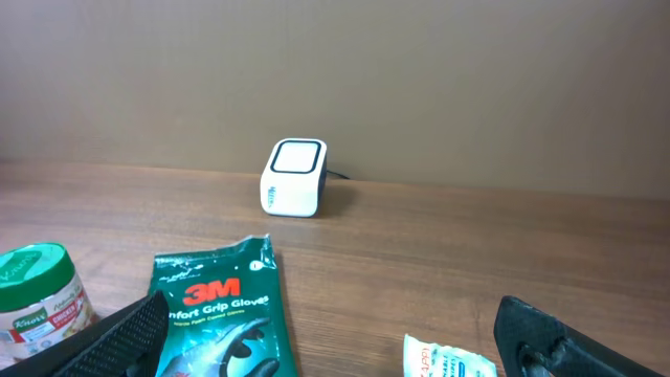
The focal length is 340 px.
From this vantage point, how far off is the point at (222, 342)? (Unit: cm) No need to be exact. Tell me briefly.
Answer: 29 cm or so.
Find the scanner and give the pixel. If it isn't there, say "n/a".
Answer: (295, 177)
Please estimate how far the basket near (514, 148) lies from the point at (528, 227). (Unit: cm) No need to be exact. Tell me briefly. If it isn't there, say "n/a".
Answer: n/a
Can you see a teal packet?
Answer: yes
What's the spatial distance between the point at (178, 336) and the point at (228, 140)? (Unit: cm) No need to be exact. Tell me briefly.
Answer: 44 cm
